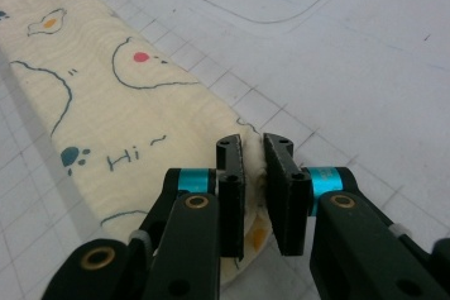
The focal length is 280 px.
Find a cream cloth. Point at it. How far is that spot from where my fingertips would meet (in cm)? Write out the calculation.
Where the fingertips would meet: pixel (245, 163), depth: about 11.2 cm
Cream cloth: pixel (135, 120), depth: about 13.6 cm
Ahead = object depth - fingertip depth = 13.6 - 11.2 = 2.4 cm
Right of the fingertips: about -5.2 cm
Down from the fingertips: about -2.0 cm
Straight-line distance = sqrt(ahead^2 + right^2 + down^2) = sqrt(2.4^2 + (-5.2)^2 + (-2.0)^2) = 6.1 cm
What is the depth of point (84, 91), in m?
0.160
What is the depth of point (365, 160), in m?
0.109
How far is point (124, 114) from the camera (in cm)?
14.1
